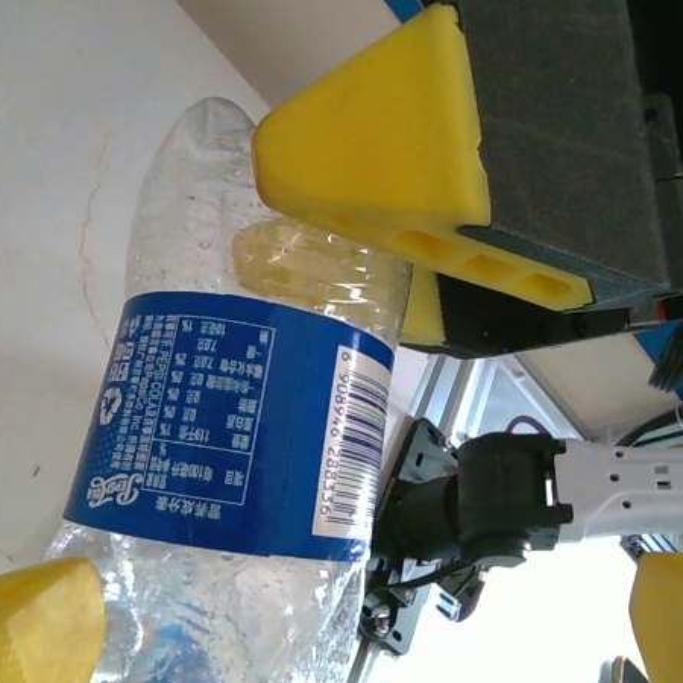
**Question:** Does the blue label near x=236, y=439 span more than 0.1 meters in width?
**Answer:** no

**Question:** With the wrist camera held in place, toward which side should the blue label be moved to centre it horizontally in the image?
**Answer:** right

